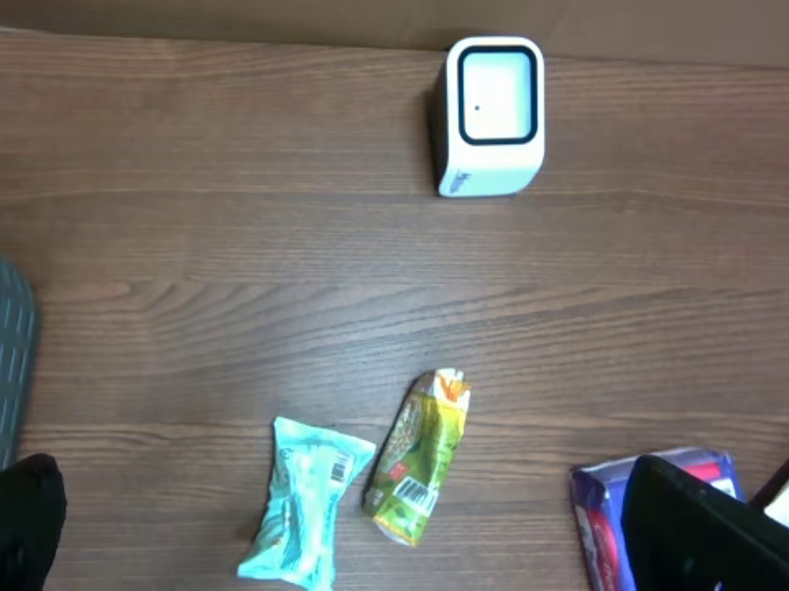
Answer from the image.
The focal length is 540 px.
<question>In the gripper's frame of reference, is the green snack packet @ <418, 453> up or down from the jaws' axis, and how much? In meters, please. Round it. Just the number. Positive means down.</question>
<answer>0.23</answer>
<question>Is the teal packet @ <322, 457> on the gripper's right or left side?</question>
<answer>left</answer>
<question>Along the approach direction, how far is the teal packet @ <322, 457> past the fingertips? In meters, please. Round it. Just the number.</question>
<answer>0.26</answer>
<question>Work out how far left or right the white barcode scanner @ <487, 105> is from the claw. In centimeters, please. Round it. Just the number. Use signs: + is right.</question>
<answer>13</answer>
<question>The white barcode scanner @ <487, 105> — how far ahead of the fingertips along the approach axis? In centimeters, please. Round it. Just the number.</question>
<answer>42</answer>
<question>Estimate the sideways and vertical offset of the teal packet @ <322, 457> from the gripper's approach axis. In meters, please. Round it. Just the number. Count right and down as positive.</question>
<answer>(-0.01, 0.23)</answer>
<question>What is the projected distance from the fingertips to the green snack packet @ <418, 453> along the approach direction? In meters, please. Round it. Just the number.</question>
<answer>0.26</answer>
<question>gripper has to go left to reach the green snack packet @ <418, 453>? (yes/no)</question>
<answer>no</answer>
